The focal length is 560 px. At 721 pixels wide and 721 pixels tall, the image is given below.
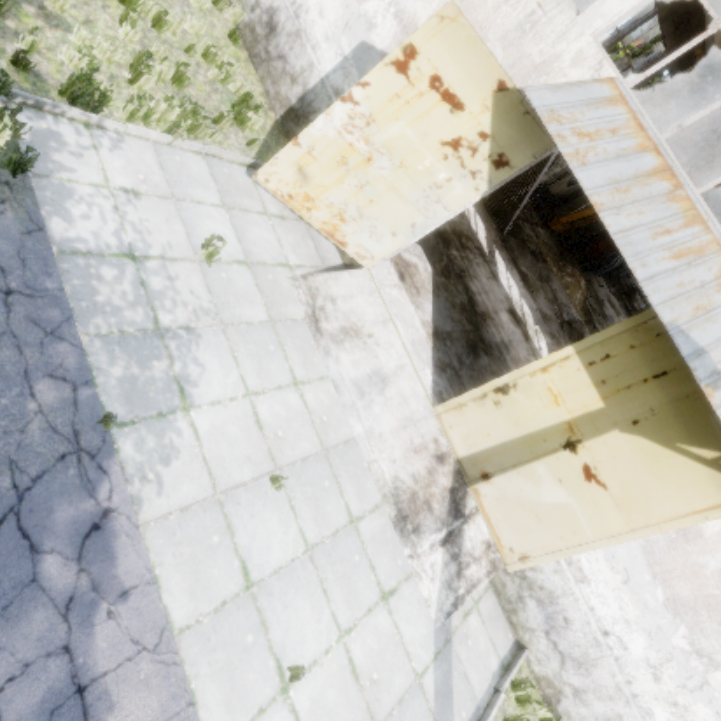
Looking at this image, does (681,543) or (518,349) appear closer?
(681,543)

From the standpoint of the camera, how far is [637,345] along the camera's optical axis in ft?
26.7

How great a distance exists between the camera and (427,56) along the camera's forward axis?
7155 mm

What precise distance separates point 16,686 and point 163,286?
4173 mm

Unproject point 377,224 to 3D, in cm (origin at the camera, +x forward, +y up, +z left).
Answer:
(945, 237, -28)

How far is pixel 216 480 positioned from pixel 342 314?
4017 millimetres

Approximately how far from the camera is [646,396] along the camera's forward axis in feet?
26.8

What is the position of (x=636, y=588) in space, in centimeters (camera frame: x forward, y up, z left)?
(861, -323, -395)

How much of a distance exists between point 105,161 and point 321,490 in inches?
201

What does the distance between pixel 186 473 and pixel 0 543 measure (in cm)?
186

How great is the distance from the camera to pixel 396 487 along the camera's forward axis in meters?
8.74

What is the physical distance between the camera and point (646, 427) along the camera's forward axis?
8.24 meters

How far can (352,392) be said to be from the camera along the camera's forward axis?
891 cm

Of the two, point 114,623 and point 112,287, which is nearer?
point 114,623

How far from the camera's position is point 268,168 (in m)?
8.47

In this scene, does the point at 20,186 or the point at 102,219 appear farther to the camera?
the point at 102,219

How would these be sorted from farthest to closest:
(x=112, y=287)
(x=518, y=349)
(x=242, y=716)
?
(x=518, y=349)
(x=112, y=287)
(x=242, y=716)

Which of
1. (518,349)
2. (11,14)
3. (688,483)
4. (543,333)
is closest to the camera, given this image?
(11,14)

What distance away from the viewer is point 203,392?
664 cm

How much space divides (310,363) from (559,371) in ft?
12.5

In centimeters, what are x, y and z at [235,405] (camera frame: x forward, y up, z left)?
(695, -52, 155)

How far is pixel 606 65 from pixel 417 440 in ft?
20.9

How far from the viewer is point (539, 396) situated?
353 inches
